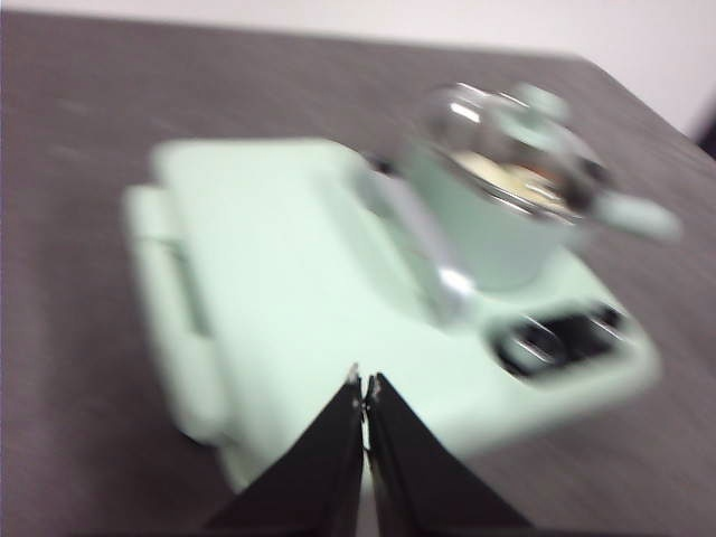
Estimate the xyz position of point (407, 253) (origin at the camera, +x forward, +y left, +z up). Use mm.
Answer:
(351, -29, 11)

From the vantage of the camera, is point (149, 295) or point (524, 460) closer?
point (149, 295)

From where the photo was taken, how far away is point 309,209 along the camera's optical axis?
0.368 m

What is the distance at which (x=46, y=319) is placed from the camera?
34.9 cm

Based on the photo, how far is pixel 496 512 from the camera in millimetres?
70

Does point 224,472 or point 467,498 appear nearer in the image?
point 467,498

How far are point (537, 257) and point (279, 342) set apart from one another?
0.683 ft

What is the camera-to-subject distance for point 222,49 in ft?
2.153

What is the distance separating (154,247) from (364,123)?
1.251 ft

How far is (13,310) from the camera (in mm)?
347

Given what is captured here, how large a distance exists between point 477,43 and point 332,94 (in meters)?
0.375

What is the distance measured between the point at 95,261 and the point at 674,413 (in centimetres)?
50.6

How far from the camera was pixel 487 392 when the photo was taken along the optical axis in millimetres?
301

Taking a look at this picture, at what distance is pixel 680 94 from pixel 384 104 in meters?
0.851

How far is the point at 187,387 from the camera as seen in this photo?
0.266m

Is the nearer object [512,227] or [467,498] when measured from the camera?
[467,498]

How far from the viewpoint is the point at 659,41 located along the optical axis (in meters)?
1.030

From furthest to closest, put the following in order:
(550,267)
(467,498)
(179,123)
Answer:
(179,123), (550,267), (467,498)

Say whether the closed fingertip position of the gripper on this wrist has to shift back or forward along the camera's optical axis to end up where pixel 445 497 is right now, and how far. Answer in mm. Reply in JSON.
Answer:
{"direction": "back", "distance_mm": 50}

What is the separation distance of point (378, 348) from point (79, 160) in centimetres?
33.9

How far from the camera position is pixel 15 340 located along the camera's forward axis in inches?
13.14

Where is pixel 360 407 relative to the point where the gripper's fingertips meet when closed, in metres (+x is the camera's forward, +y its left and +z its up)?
(-0.020, 0.002, 0.001)

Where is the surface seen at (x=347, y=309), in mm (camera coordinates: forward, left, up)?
(314, 12, -25)

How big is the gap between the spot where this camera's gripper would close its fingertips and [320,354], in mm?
167

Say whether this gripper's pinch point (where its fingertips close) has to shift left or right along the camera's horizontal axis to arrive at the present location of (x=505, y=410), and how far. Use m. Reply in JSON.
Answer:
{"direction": "right", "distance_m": 0.090}

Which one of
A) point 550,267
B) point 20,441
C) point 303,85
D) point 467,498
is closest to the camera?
point 467,498

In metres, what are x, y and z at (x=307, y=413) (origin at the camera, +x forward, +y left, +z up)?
(0.262, 0.031, -0.074)
